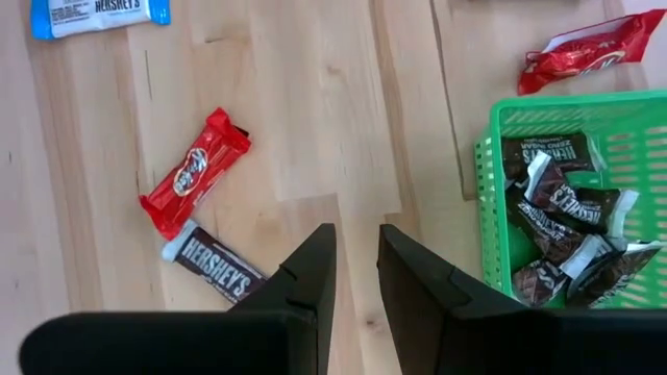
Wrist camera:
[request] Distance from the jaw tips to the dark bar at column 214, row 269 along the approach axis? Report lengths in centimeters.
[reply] 10.1 cm more.
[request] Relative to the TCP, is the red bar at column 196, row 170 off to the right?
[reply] no
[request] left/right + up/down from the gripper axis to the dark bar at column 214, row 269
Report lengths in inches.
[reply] It's 3.6 in to the left and 3.1 in down in the gripper's frame.
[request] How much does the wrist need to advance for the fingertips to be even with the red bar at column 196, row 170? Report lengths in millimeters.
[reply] Approximately 122 mm.
